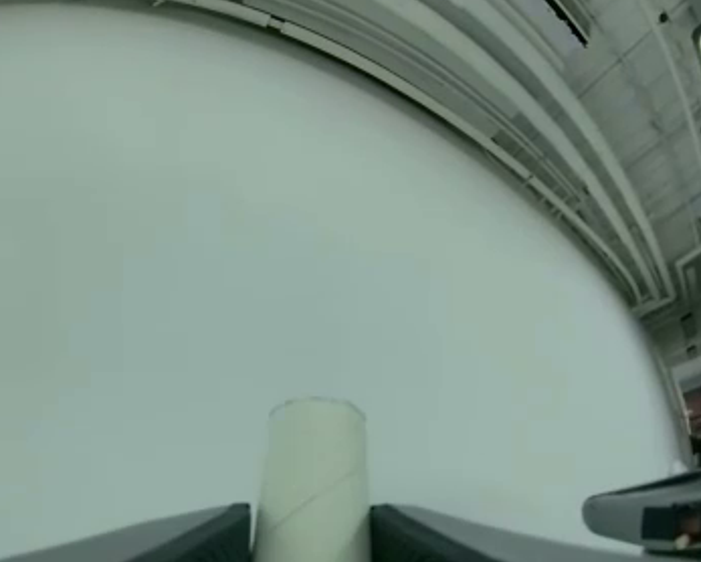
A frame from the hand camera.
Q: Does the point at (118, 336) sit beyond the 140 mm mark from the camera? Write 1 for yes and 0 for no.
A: 1
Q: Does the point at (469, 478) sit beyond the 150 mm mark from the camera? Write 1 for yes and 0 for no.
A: 1
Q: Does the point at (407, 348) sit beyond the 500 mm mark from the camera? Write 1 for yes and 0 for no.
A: 0
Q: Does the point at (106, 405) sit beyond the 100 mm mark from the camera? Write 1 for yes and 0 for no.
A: 1
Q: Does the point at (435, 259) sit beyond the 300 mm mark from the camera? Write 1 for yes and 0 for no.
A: 1
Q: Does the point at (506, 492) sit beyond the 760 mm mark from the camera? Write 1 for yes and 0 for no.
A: 0
